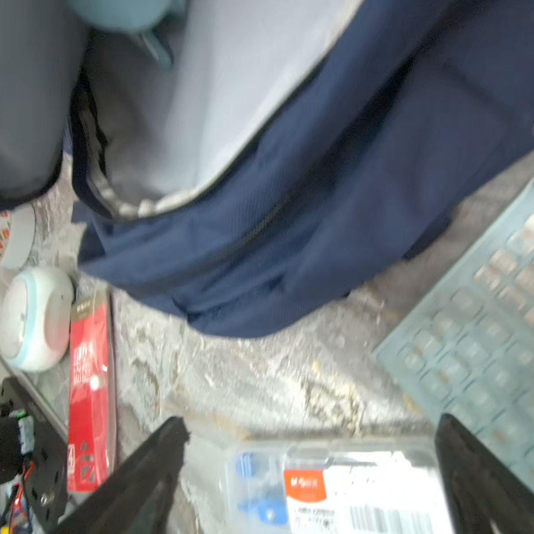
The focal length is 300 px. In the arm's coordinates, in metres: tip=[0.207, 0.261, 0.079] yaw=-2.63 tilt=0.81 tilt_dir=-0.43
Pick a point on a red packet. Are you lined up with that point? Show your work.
Red packet: pixel (94, 386)
Going straight down, the gripper lands at: (376, 386)
Gap right in the picture ≈ -0.253 m
Gap up in the picture ≈ -0.024 m
Picture right, in the arm's axes = (cos(yaw), sin(yaw)) = (cos(-2.63), sin(-2.63)) = (-0.872, -0.490)
Picture up, in the arm's axes = (-sin(yaw), cos(yaw)) = (0.490, -0.872)
Move = gap right × picture right + gap up × picture up = -0.253 × (-0.872, -0.490) + (-0.024) × (0.490, -0.872) = (0.209, 0.145) m
Target = tip + move = (0.207, 0.261) + (0.209, 0.145) = (0.416, 0.406) m
Distance to move = √(0.209² + 0.145²) = 0.254 m
Lined up (within 0.02 m)? 0.254 ≥ 0.02, so no
